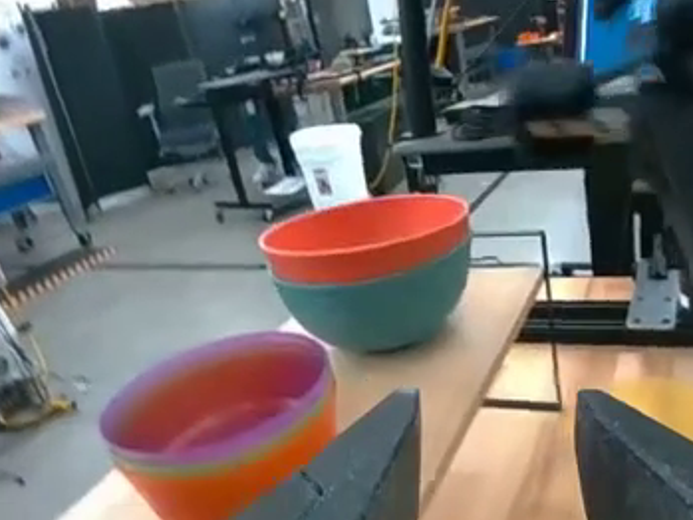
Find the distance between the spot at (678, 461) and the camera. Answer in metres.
0.07 metres.
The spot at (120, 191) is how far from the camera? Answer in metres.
5.84 metres.
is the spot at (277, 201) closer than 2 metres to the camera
No.
